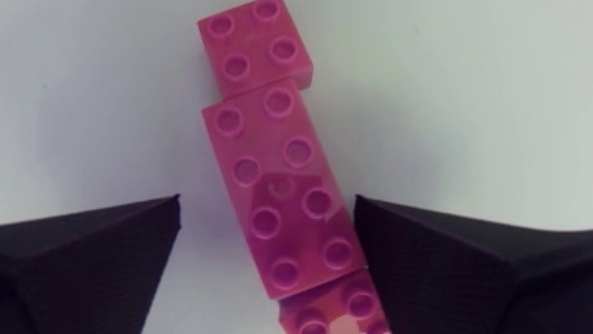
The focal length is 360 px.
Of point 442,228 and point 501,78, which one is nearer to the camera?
point 442,228

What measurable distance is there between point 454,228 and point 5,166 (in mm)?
172

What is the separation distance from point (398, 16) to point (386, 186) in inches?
2.73

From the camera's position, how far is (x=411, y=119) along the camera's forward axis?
127mm

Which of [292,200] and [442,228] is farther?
[292,200]

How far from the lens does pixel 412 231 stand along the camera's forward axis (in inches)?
3.27

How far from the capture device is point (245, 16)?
0.111 m

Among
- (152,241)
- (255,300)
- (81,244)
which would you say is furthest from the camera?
(255,300)

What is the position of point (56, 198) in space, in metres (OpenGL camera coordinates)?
(-0.096, -0.017, -0.121)

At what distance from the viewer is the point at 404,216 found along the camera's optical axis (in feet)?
0.287

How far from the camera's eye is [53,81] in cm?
12.6

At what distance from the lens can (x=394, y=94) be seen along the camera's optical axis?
12.8cm

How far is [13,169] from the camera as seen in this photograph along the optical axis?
0.397 ft

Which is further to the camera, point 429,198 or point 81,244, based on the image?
point 429,198

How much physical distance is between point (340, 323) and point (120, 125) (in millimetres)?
106

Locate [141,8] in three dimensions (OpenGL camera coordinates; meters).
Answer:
(-0.067, 0.066, -0.131)

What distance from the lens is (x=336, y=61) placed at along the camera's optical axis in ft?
0.425

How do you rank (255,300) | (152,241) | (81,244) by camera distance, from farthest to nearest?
1. (255,300)
2. (152,241)
3. (81,244)

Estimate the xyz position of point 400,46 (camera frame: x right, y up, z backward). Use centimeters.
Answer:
(4.2, 4.7, -13.1)

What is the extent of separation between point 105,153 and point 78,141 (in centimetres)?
1.4

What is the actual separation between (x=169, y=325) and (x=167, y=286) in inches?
0.61

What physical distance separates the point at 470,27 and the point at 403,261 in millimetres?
106

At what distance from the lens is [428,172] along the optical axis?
0.411ft
